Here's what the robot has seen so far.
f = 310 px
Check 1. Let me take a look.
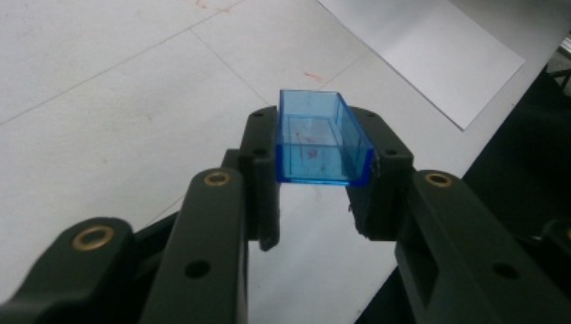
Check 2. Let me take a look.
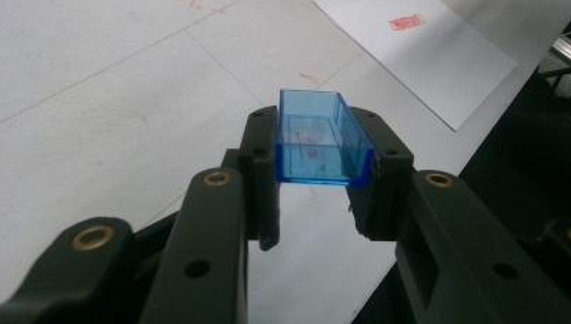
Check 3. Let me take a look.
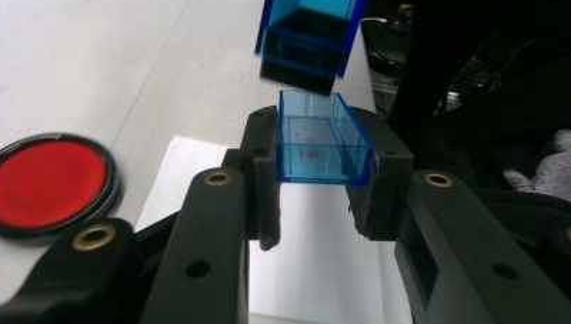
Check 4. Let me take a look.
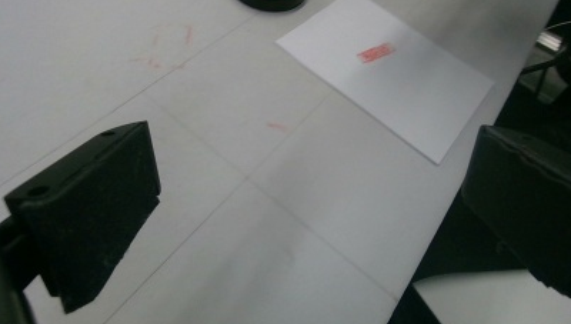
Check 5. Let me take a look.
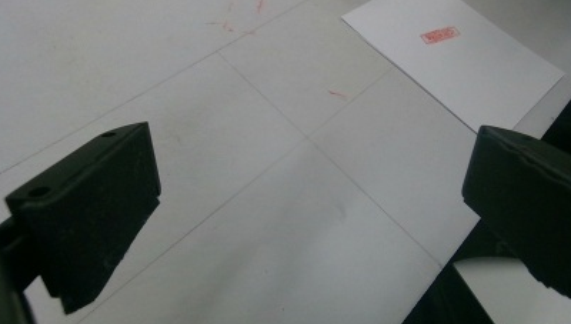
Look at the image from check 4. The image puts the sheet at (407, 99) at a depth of 23 centimetres.
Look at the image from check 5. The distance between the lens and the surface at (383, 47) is 24 centimetres.
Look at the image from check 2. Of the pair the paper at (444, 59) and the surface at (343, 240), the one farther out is the paper at (444, 59).
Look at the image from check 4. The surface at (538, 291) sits 19 centimetres from the camera.
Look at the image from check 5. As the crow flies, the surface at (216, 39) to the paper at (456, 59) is 18 centimetres.
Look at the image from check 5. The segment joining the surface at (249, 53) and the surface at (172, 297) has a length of 16 centimetres.
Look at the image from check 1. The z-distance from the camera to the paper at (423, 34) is 25 centimetres.
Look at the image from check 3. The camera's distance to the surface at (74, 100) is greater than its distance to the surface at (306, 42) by 12 centimetres.
